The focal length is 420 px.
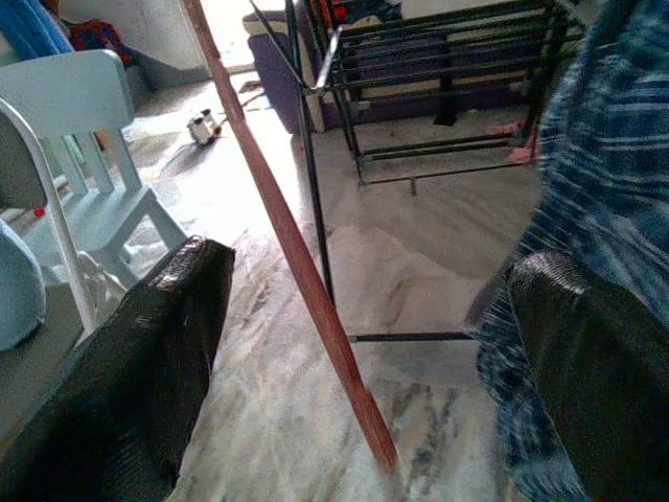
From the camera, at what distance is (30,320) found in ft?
2.016

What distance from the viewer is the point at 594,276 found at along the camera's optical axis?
0.082m

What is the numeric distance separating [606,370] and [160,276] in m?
0.077

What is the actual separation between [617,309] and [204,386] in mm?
77

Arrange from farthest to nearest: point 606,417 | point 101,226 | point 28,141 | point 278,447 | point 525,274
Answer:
point 101,226, point 278,447, point 28,141, point 525,274, point 606,417

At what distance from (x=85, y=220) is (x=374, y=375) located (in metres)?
0.833

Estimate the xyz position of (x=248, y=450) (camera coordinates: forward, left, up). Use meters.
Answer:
(0.856, 0.176, -0.406)

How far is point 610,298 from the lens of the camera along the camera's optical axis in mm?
74

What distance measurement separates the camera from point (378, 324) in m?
1.025

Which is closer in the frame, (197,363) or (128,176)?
(197,363)

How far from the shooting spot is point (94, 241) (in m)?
1.025

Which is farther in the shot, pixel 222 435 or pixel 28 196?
pixel 222 435

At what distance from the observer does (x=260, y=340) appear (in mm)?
1053

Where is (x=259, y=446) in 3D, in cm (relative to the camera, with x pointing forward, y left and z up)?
(85.7, 15.3, -39.8)

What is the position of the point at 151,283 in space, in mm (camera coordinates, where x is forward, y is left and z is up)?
(73, 32, -6)

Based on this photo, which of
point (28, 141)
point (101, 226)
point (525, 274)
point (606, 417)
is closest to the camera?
point (606, 417)

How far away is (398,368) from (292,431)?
26.0 centimetres

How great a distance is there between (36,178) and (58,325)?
0.226m

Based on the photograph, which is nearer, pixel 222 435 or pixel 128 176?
pixel 222 435

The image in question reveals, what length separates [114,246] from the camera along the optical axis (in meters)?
1.028

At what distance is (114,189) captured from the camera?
1.184 metres

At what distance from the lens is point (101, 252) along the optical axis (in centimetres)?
100.9

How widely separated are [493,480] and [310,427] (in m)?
0.353
